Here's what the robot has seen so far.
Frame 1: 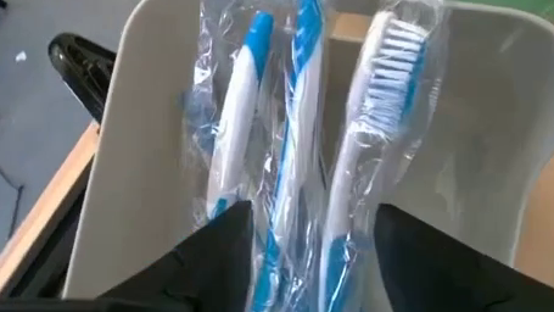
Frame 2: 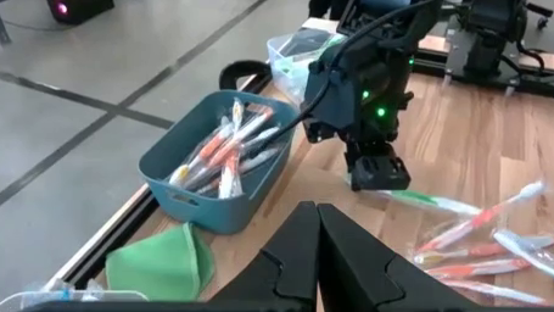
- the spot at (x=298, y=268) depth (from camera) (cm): 6.9
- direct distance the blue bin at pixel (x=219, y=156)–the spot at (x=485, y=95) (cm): 49.8
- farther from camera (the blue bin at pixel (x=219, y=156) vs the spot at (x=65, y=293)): blue bin at pixel (x=219, y=156)
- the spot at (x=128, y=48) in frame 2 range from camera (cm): 284.5
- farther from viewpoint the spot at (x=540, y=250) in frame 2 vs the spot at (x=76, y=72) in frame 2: spot at (x=76, y=72) in frame 2
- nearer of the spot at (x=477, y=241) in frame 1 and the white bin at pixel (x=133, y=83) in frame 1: white bin at pixel (x=133, y=83) in frame 1
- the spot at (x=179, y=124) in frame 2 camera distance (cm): 52.8
